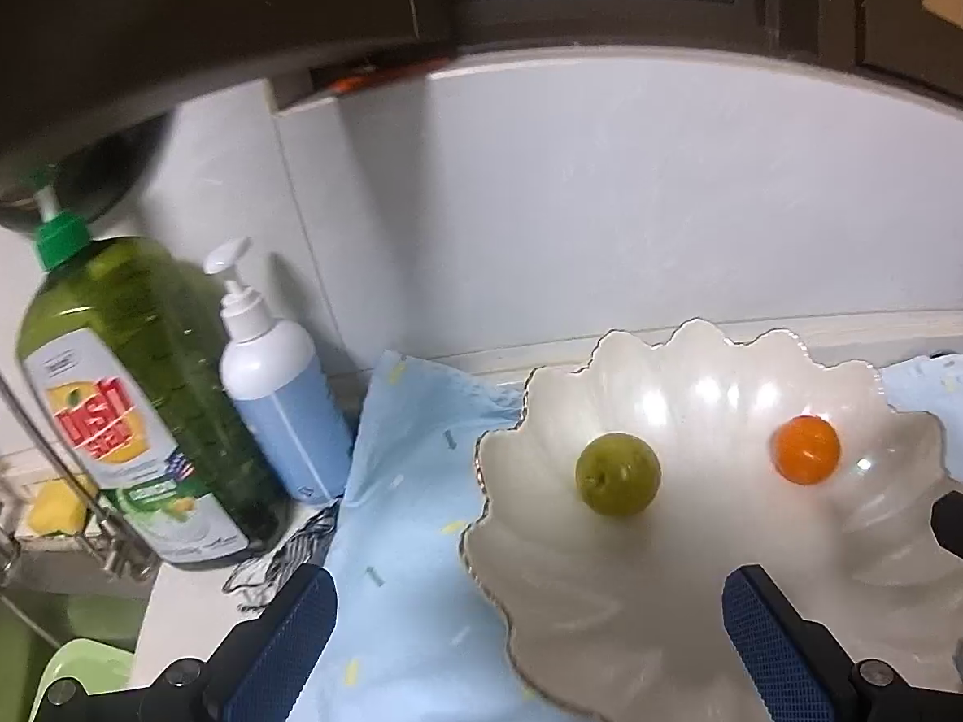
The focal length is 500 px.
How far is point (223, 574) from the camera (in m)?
0.288
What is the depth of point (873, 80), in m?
0.247
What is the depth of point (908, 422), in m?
0.245
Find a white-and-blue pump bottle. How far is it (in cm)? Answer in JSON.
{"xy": [284, 396], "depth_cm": 25.4}
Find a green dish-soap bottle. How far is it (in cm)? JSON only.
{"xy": [128, 396], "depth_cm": 19.2}
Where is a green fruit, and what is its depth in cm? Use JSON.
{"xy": [616, 476], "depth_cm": 26.3}
